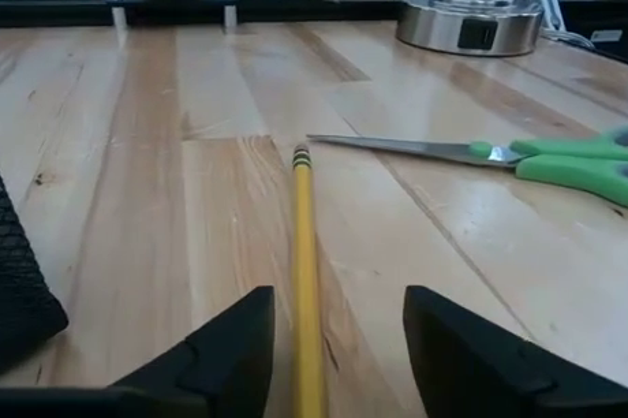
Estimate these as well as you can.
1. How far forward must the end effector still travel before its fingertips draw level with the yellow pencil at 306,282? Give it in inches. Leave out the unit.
0.9
